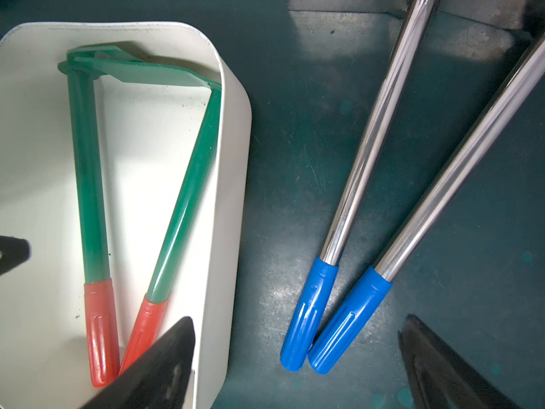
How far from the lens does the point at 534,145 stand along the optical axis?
0.604ft

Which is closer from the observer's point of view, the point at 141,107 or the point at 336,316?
the point at 336,316

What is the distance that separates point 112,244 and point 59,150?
121mm

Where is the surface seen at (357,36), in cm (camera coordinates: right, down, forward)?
(8.7, -15.8, 22.3)

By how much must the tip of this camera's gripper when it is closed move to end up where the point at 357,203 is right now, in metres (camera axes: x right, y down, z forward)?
(0.073, -0.050, 0.116)

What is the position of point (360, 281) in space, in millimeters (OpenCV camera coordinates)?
(88, 70, 220)

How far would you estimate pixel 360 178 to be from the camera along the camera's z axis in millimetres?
208

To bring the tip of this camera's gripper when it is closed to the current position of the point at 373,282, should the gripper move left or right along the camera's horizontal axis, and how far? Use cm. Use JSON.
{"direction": "right", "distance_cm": 8.7}

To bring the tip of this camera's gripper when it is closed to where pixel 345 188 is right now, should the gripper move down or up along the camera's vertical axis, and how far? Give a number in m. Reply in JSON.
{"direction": "up", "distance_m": 0.064}

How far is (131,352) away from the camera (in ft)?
0.900

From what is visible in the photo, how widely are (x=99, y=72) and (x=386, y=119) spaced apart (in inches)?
12.20

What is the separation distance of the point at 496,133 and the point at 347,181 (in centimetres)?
12.6

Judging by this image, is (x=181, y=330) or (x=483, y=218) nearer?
(x=181, y=330)

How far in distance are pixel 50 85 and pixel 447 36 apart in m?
0.417

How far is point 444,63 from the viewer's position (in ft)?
0.665

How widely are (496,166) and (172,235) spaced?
0.328 meters

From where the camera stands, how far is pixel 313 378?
0.826ft

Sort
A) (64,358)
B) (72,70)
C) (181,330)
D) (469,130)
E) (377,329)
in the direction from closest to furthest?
(181,330)
(469,130)
(377,329)
(72,70)
(64,358)

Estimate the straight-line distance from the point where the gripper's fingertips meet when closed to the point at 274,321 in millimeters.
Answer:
182

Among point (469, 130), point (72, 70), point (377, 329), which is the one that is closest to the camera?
point (469, 130)

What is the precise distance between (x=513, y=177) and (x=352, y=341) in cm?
20.7

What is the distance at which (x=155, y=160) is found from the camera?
0.945 feet

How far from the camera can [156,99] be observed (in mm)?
284

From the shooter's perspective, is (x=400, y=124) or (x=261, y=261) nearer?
(x=400, y=124)

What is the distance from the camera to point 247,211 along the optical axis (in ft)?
0.864

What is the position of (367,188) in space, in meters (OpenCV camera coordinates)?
(0.091, -0.014, 0.212)

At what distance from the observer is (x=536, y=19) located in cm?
16.3
